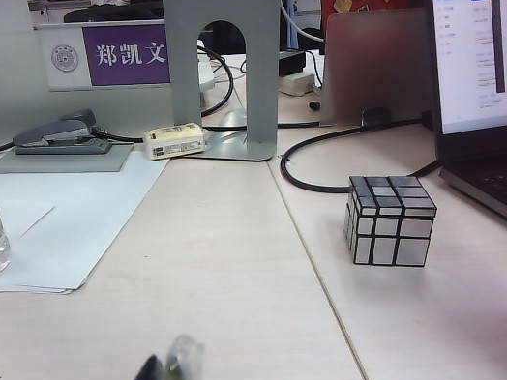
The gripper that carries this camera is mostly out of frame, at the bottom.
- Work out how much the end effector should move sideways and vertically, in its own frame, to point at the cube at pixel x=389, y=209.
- right: 0.153 m, down: 0.115 m
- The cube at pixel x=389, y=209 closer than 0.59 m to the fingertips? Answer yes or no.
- yes
